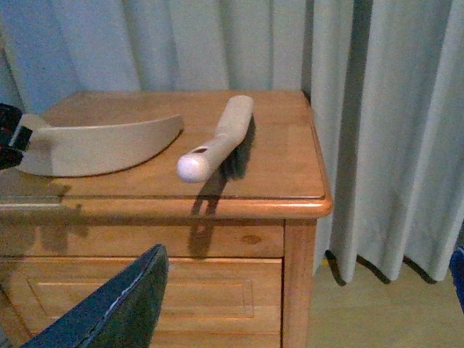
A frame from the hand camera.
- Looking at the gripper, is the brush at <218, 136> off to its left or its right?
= left
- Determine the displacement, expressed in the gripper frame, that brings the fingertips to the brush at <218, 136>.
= left: 7.0 centimetres, down: 7.2 centimetres, forward: 25.7 centimetres
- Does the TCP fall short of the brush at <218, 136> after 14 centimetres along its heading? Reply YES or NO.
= YES
